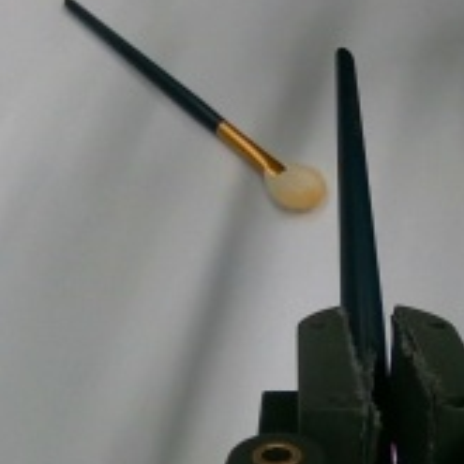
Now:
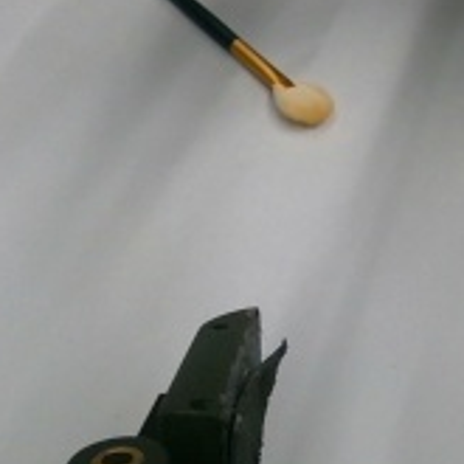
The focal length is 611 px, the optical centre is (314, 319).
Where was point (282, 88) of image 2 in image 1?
[273, 174]
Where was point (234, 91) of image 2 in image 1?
[228, 179]
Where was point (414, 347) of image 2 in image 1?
hidden
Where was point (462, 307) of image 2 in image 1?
out of view
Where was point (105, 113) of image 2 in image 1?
[97, 217]
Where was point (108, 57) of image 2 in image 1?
[92, 152]
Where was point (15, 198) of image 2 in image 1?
[18, 322]
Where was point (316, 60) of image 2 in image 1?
[302, 133]
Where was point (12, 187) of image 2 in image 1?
[14, 310]
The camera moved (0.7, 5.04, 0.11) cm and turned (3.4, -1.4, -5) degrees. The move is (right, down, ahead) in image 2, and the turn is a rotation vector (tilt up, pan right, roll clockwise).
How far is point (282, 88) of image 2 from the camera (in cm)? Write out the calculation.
Match in image 1: (273, 174)
Lens distortion: small
With the camera's turn undone = (273, 174) rotated by (-3.4, 1.4, 5) degrees = (299, 210)
Shift in y = 210 - 88 = 122 px
Pixels from centre = 210 - 319 = -109 px
Depth = (focal length * move down - pixels from centre * move ahead) / shift = (611 * 5.04 - (-109) * 0.11) / 122 = (3079.44 - (-11.99)) / 122 = 3091.43 / 122 = 25.3 cm
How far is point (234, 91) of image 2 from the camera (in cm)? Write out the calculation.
Match in image 1: (228, 179)
Lens distortion: small
With the camera's turn undone = (228, 179) rotated by (-3.4, 1.4, 5) degrees = (255, 211)
Shift in y = 211 - 91 = 120 px
Pixels from centre = 211 - 319 = -108 px
Depth = (focal length * move down - pixels from centre * move ahead) / shift = (611 * 5.04 - (-108) * 0.11) / 120 = (3079.44 - (-11.88)) / 120 = 3091.32 / 120 = 25.8 cm
